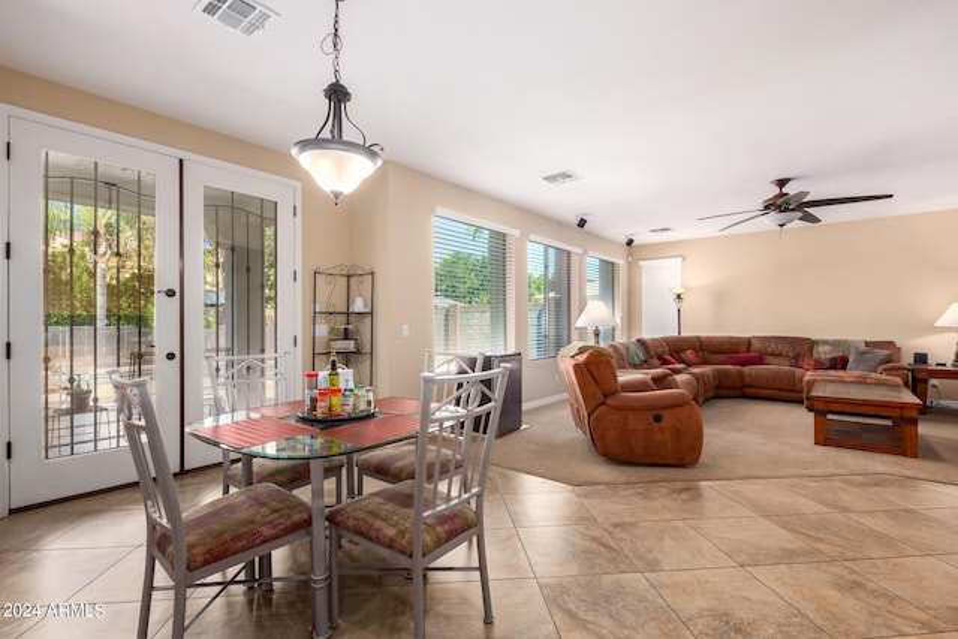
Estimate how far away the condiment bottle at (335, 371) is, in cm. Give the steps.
Opposite edges: (333, 350), (334, 388)
Physical span ≈ 18.3 cm
Apparent span = √((334 - 333)² + (388 - 350)²) = 38 px
Focal length ≈ 450 px
Depth = focal length · physical span / apparent span = 450 · 18.3 / 38 = 216.7 cm
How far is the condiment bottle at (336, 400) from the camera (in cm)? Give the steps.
Opposite edges: (335, 387), (335, 416)
Physical span ≈ 13.7 cm
Apparent span = 416 - 387 = 29 px
Depth = focal length · physical span / apparent span = 450 · 13.7 / 29 = 212.6 cm
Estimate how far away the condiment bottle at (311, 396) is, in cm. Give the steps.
Opposite edges: (311, 371), (311, 416)
Physical span ≈ 21.5 cm
Apparent span = 416 - 371 = 45 px
Depth = focal length · physical span / apparent span = 450 · 21.5 / 45 = 215.0 cm
